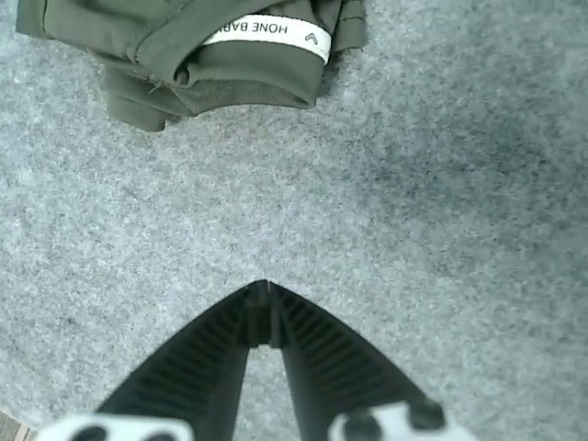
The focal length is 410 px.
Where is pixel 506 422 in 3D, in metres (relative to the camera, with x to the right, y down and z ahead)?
(0.106, 0.099, 0.206)

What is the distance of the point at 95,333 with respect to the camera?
0.224 metres

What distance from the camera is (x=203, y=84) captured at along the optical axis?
6.42 inches

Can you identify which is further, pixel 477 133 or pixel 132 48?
pixel 477 133

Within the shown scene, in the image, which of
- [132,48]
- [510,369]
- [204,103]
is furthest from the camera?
[510,369]

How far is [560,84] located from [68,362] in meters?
0.277

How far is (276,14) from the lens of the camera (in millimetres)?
151

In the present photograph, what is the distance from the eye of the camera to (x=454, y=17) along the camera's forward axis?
172mm

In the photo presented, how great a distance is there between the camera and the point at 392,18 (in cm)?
17.5

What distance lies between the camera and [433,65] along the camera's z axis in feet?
0.580

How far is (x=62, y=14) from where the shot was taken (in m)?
0.156

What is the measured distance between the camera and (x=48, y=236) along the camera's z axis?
0.708ft

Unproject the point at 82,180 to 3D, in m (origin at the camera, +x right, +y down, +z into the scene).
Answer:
(-0.105, -0.020, 0.207)

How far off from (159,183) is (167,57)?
0.072 m

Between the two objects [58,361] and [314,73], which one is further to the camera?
[58,361]

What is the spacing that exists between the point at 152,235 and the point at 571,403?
0.721 ft

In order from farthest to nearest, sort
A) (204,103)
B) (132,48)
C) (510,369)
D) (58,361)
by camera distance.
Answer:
(58,361) → (510,369) → (204,103) → (132,48)

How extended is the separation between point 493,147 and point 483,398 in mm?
122

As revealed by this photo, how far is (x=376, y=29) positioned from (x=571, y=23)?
7.8 centimetres

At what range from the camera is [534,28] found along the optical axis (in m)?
0.169

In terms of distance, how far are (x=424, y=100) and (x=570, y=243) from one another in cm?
9.1

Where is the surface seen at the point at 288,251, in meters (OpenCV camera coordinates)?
(-0.002, 0.015, 0.202)

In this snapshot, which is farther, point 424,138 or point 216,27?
point 424,138
